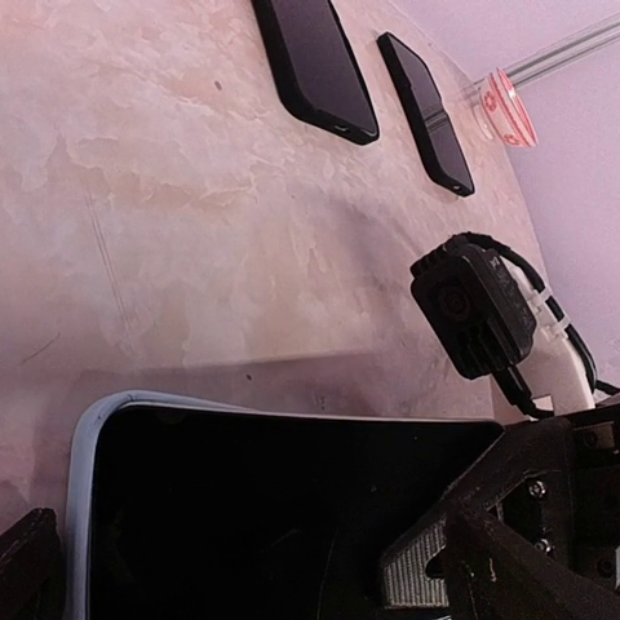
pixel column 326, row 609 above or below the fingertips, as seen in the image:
Below
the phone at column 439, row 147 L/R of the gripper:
Right
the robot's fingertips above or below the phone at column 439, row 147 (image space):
Below
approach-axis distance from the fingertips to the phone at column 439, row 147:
10.8 in
